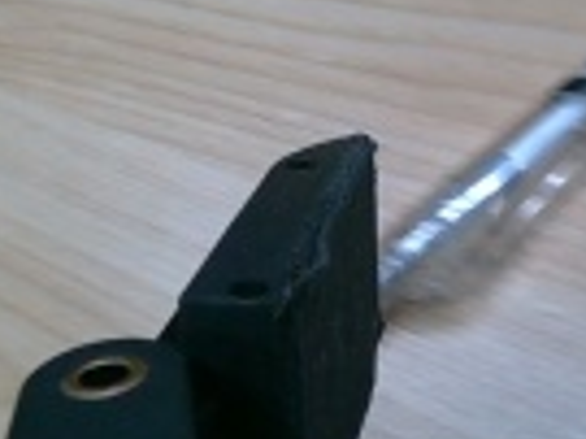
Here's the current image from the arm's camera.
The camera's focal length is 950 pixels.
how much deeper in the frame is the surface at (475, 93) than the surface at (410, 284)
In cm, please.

approx. 2.7cm

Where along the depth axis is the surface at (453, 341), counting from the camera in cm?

approx. 14.5cm

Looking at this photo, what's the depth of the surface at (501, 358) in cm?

approx. 14.2cm

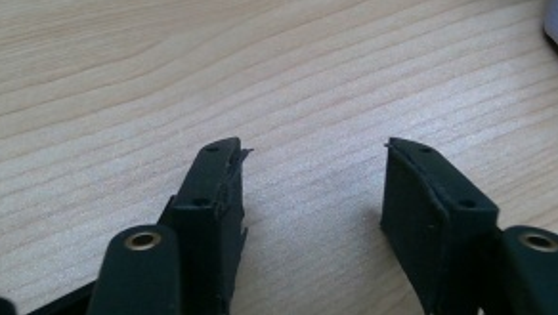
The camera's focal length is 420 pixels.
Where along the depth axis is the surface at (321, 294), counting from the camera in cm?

approx. 10.3cm

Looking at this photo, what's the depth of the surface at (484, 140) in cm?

approx. 12.5cm

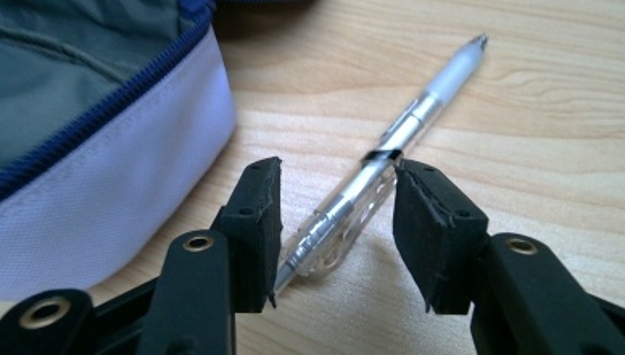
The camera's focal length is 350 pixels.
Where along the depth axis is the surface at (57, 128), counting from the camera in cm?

approx. 13.3cm

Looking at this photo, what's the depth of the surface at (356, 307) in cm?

approx. 10.7cm

